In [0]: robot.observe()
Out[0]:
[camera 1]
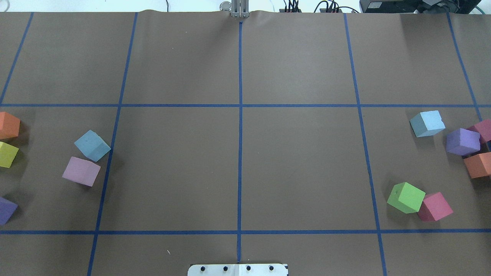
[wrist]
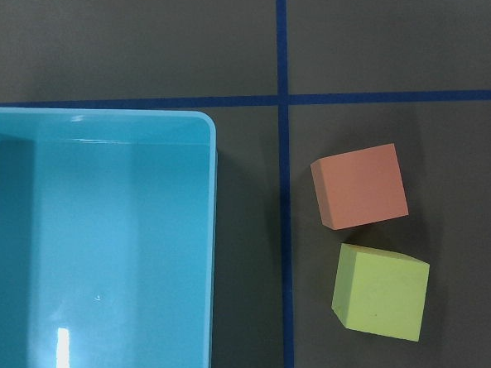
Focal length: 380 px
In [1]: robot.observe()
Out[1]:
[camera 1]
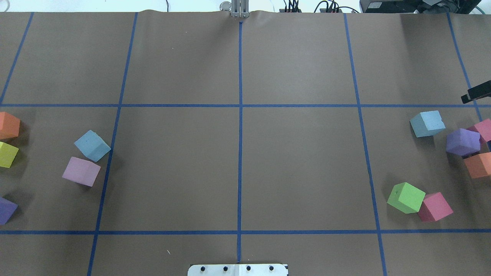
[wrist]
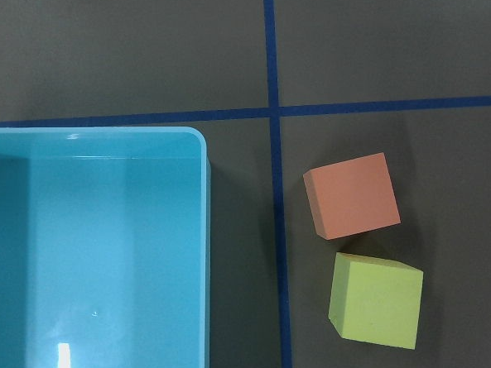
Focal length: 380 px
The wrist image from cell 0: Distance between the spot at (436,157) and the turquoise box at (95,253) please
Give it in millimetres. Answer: 348
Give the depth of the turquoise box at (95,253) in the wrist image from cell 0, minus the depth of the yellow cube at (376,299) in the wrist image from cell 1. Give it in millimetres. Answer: 63
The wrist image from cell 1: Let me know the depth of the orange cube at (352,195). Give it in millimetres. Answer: 323
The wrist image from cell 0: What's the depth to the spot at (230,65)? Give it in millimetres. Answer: 383
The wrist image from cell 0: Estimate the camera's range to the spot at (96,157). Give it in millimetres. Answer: 382
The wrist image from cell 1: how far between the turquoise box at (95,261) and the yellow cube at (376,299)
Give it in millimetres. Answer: 265
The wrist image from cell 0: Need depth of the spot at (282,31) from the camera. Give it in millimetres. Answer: 383
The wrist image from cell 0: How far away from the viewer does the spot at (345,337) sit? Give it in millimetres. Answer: 374
